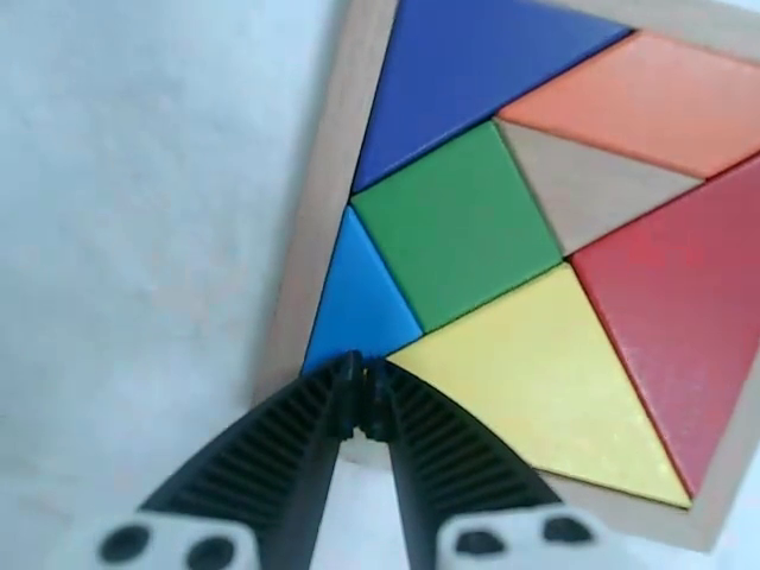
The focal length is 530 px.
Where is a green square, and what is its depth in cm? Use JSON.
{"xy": [458, 232], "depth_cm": 12.1}
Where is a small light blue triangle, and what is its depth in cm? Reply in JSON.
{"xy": [353, 302], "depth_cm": 12.5}
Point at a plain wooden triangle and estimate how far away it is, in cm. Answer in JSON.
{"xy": [588, 184], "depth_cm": 11.9}
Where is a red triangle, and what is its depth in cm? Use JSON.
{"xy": [677, 309], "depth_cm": 12.6}
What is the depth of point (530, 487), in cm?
8.5
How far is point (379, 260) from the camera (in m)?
0.123
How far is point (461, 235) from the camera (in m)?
0.122
